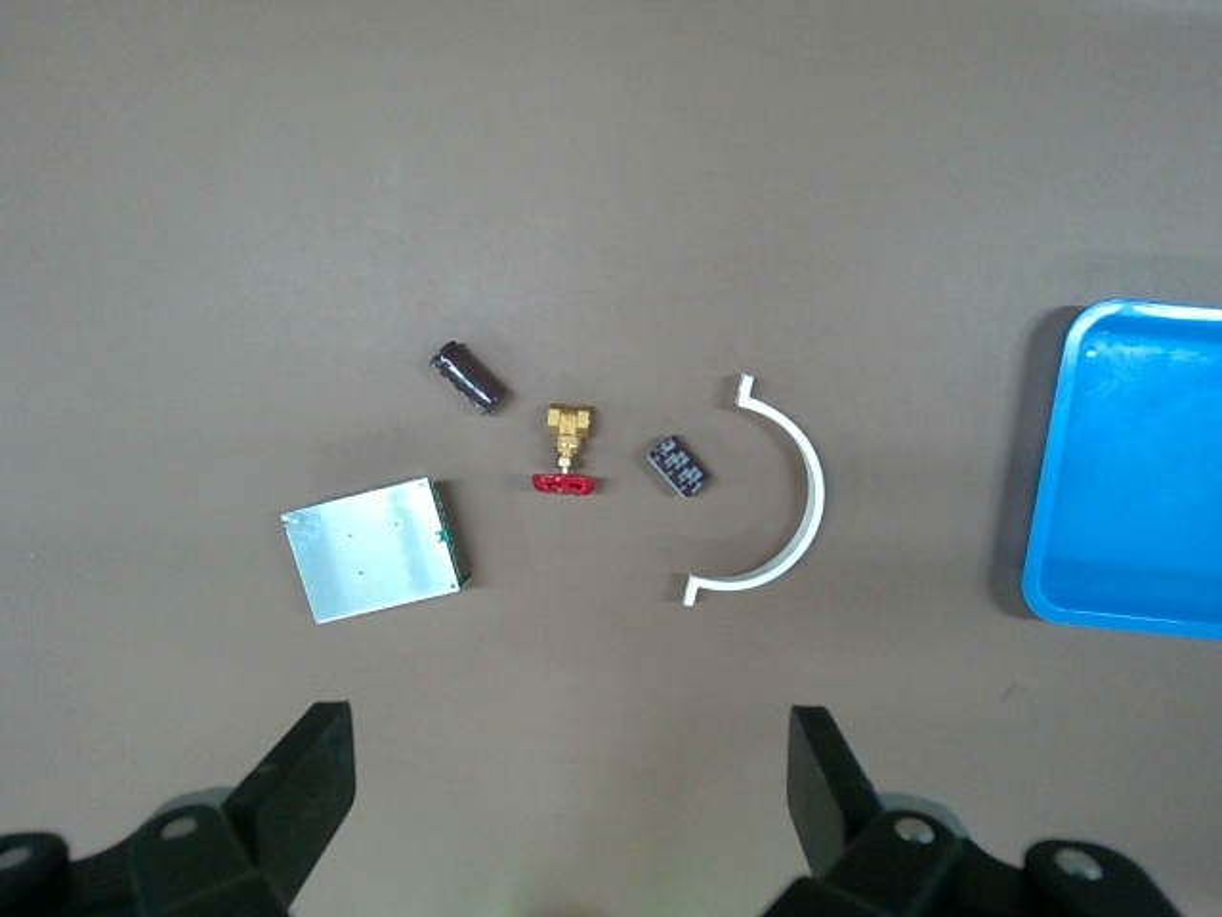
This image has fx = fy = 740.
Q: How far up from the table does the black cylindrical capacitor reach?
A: It's 26 mm tall.
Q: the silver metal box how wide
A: 132 mm, roughly.
